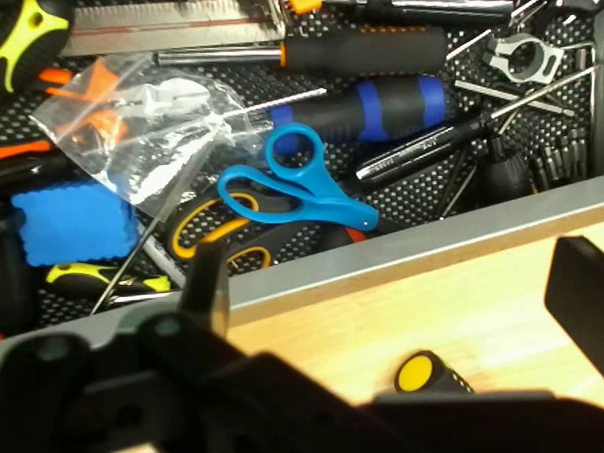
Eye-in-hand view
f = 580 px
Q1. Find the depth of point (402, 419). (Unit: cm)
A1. About 8.9 cm.

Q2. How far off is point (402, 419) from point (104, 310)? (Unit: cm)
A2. About 32.0 cm.

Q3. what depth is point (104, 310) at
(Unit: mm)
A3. About 374 mm.

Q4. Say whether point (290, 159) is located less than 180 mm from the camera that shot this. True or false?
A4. False.

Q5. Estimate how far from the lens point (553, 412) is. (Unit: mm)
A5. About 89 mm.

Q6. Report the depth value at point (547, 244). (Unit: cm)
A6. About 36.4 cm.

